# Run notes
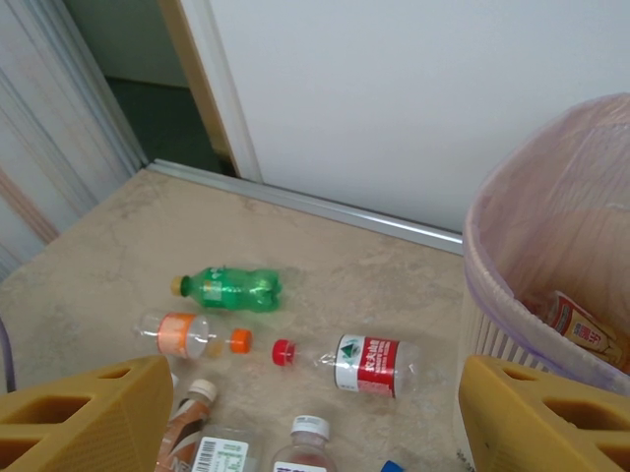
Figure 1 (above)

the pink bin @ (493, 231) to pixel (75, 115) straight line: 83.6 cm
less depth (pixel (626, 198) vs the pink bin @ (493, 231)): the pink bin @ (493, 231)
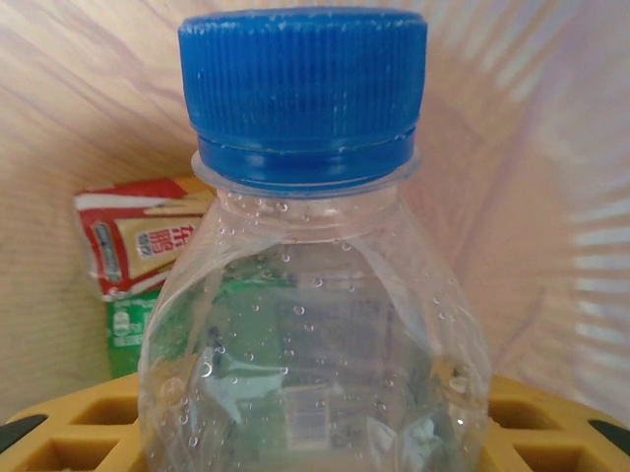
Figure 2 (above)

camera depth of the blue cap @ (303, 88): 5.7 cm
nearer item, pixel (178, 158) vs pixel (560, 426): pixel (560, 426)
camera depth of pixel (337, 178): 6.8 cm
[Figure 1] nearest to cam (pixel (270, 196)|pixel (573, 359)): pixel (573, 359)
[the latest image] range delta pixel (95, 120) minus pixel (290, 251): 10.2 cm
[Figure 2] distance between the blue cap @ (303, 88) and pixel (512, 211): 7.9 cm
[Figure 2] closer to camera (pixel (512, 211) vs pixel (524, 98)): pixel (524, 98)
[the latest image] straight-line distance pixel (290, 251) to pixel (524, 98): 6.4 cm
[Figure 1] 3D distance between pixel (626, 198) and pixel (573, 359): 23.6 cm
